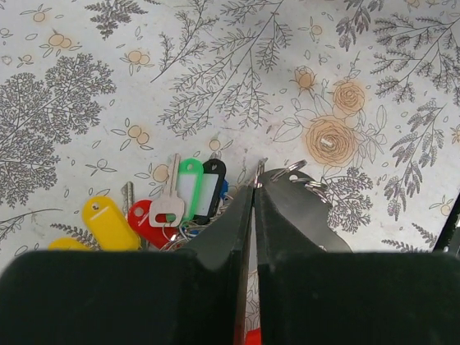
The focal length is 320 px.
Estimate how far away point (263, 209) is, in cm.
11.2
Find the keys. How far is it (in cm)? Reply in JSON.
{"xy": [170, 202], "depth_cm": 21.8}
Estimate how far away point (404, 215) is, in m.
0.239
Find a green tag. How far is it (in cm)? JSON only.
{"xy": [190, 190], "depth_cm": 22.2}
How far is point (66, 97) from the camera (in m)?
0.230
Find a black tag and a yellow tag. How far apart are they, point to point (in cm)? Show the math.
Black tag: at (213, 188), depth: about 22.4 cm
Yellow tag: at (110, 222), depth: about 20.9 cm
Difference in the image plane: about 6.9 cm
Depth difference = 22.4 - 20.9 = 1.5 cm
Straight-line distance = sqrt(difference in the image plane^2 + depth difference^2) = sqrt(6.9^2 + 1.5^2) = 7.1 cm
